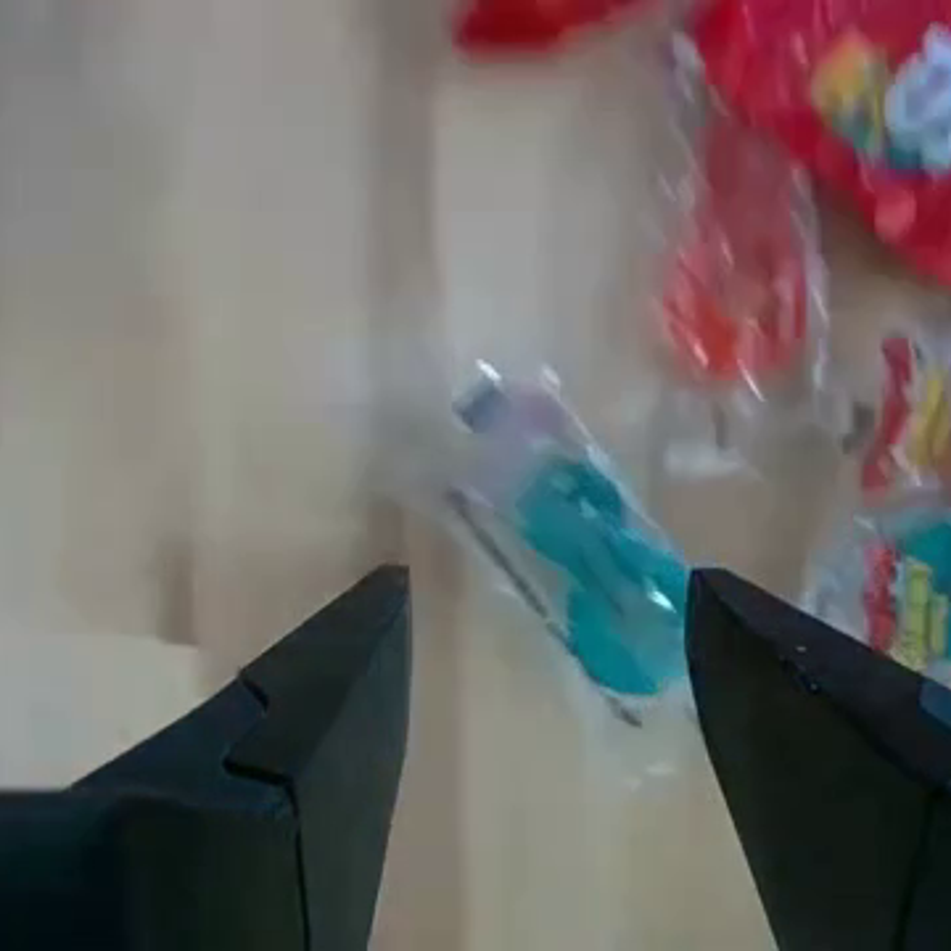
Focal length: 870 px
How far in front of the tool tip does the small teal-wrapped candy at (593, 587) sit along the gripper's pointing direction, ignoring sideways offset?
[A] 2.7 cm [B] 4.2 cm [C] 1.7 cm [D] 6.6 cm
B
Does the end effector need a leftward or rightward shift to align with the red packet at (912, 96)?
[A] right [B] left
A
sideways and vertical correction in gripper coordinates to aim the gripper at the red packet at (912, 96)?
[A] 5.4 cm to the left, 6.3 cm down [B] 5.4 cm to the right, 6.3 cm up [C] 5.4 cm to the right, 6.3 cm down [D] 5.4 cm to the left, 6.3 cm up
B
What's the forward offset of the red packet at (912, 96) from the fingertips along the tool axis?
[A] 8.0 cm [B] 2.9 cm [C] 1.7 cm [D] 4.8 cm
D
